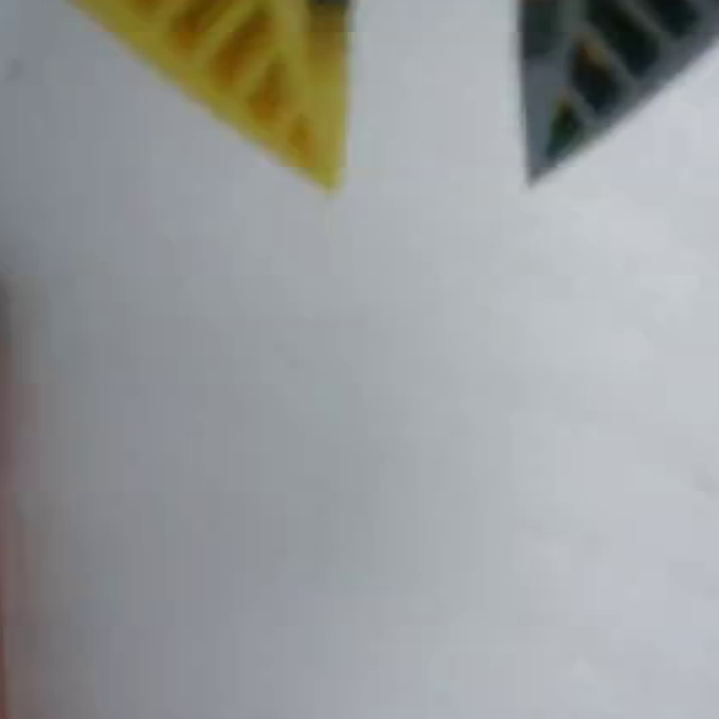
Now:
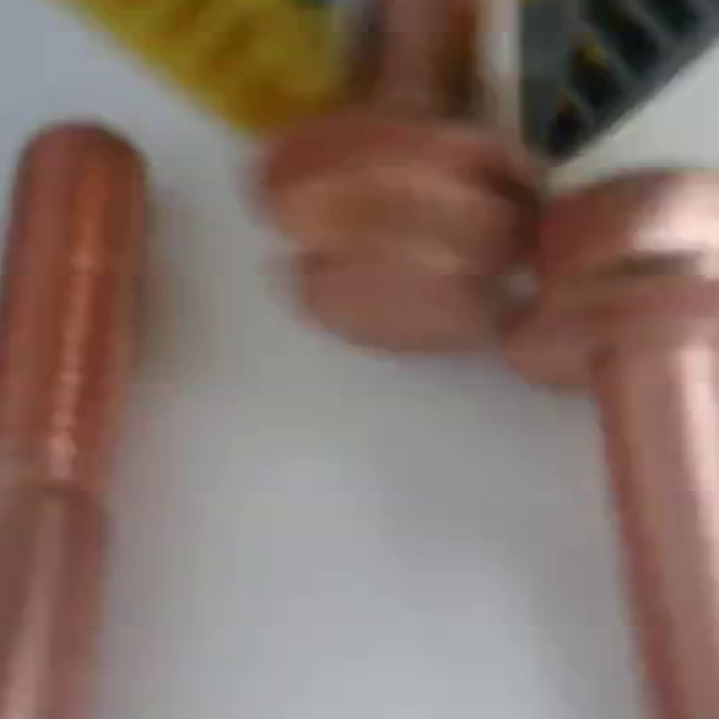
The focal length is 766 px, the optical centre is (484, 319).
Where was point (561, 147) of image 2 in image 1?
on the gripper
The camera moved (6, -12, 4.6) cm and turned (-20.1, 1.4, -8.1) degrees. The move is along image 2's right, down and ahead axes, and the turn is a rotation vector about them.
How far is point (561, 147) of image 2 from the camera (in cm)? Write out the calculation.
Same point in image 1: it moves with the camera, so can't triangulate
Estimated depth ≈ 9.6 cm
